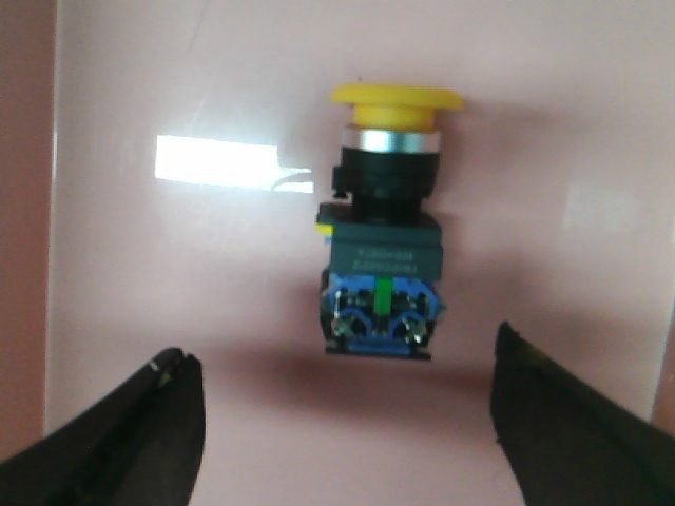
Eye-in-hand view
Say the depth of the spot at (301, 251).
around 17.8 centimeters
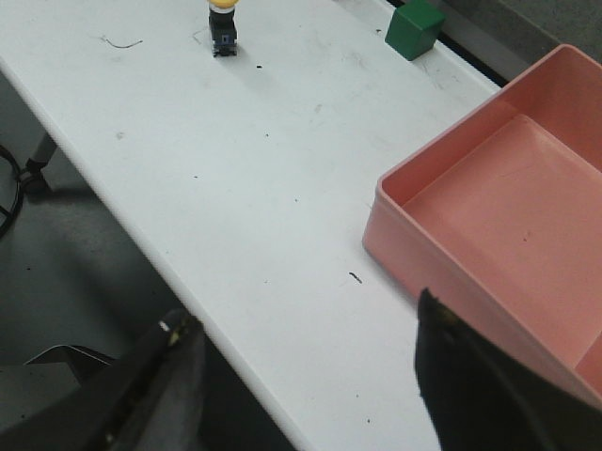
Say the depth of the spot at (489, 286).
around 45.3 centimeters
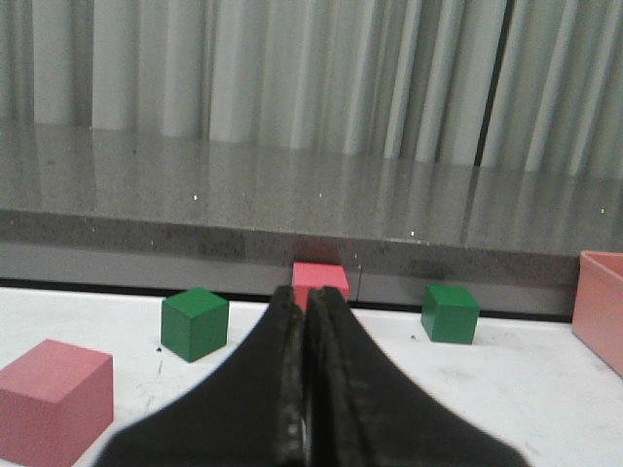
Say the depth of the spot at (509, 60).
around 114.3 centimeters
